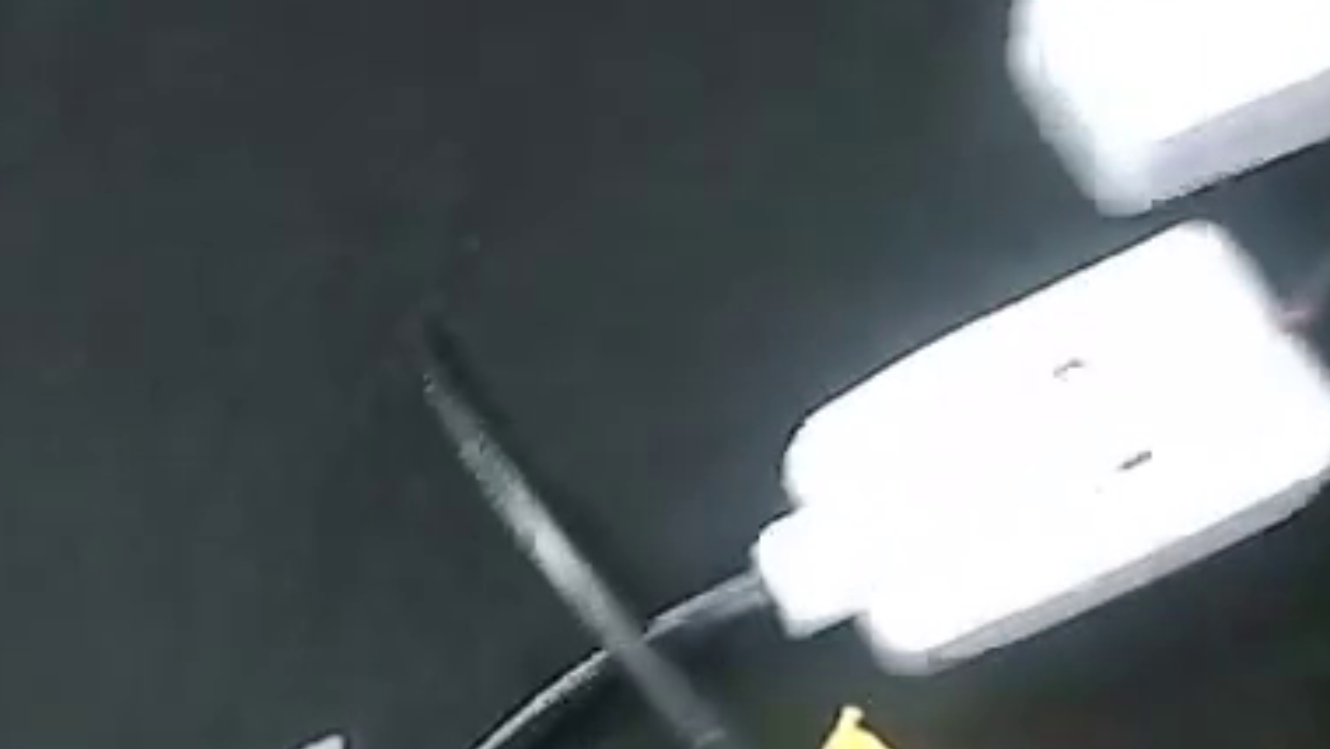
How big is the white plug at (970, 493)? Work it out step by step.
Physical span ≈ 5.9 cm
Endpoints: (766, 590), (1298, 340)
Span in the image = sqrt((1298 - 766)^2 + (590 - 340)^2) = 588 px
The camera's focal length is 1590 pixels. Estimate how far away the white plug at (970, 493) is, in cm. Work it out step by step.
Depth = focal length * physical span / span in the image = 1590 * 5.9 / 588 = 16.0 cm
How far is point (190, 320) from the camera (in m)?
0.206
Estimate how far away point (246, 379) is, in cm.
20.2
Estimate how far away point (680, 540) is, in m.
0.185
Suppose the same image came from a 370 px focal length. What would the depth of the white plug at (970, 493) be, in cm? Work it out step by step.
Depth = focal length * physical span / span in the image = 370 * 5.9 / 588 = 3.7 cm
